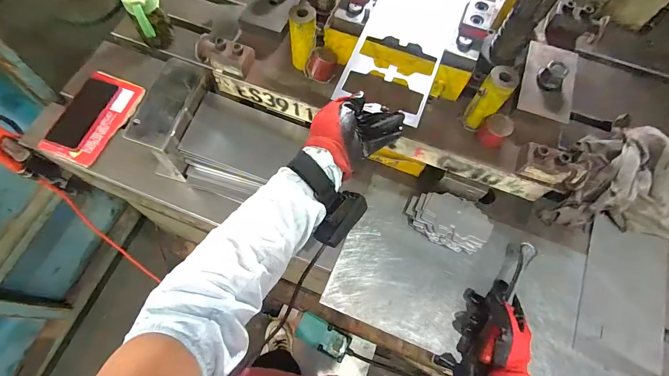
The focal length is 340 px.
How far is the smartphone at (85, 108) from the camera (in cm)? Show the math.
Opposite edges: (105, 80), (59, 145)
Physical size across the view ≈ 15.7 cm
Size in the image = sqrt((105 - 59)^2 + (145 - 80)^2) = 80 px
Depth = focal length * physical size / size in the image = 340 * 15.7 / 80 = 66.7 cm
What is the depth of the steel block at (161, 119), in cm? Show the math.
Opposite edges: (187, 62), (158, 174)
Physical size across the view ≈ 20.5 cm
Size in the image = sqrt((187 - 158)^2 + (174 - 62)^2) = 116 px
Depth = focal length * physical size / size in the image = 340 * 20.5 / 116 = 60.1 cm
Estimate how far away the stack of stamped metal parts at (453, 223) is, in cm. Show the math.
Opposite edges: (407, 204), (490, 236)
Physical size across the view ≈ 15.4 cm
Size in the image = sqrt((490 - 407)^2 + (236 - 204)^2) = 89 px
Depth = focal length * physical size / size in the image = 340 * 15.4 / 89 = 58.8 cm
